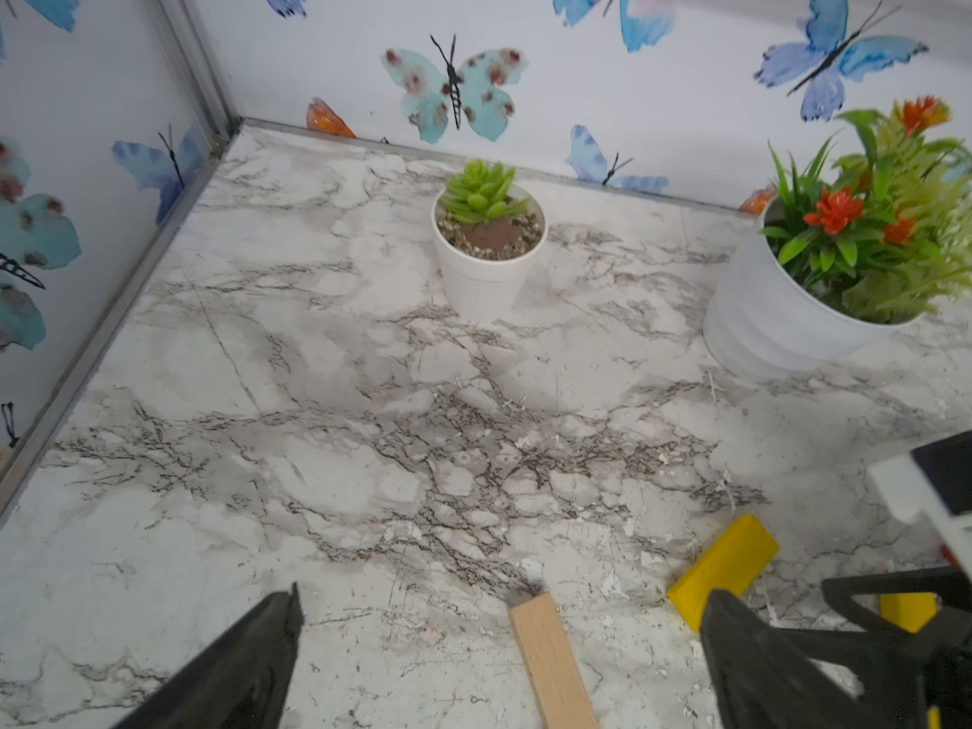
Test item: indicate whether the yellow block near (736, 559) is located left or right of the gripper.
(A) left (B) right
B
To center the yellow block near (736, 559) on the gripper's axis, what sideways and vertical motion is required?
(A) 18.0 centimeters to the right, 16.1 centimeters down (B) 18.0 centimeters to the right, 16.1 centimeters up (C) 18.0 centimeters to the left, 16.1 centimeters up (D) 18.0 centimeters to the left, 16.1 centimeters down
A
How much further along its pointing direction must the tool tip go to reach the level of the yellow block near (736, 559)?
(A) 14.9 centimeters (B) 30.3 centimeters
A
